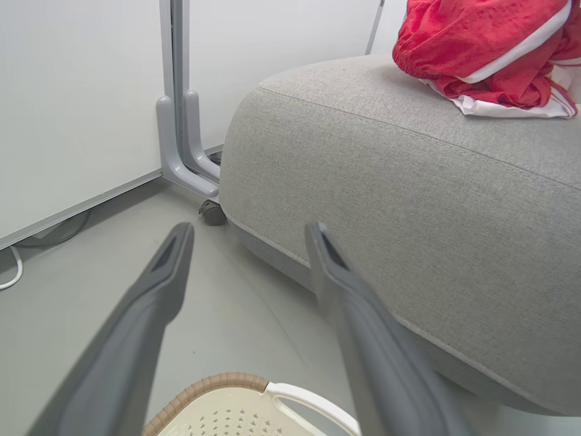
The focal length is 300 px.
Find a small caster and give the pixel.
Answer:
[212,212]

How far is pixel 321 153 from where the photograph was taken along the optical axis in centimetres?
35.8

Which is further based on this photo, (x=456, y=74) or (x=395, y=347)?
(x=456, y=74)

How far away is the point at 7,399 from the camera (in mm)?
330

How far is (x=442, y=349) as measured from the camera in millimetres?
375

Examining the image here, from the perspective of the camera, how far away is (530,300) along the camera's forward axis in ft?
0.968

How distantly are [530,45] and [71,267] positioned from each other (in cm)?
72.4

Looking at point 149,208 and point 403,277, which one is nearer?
point 403,277

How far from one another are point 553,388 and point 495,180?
228 mm

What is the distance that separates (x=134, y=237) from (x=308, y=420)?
49.2cm

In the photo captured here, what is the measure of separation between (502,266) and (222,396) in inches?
11.38

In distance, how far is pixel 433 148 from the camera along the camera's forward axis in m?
0.309

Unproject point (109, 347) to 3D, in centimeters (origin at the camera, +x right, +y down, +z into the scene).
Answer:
(-3.8, 2.7, 5.8)

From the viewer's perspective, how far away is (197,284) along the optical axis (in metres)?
0.525

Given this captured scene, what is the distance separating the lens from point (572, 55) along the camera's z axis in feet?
1.059

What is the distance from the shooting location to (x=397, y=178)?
32.3cm

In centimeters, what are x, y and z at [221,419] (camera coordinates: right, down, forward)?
(-6.7, 19.7, 28.5)

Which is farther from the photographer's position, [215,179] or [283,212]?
[215,179]
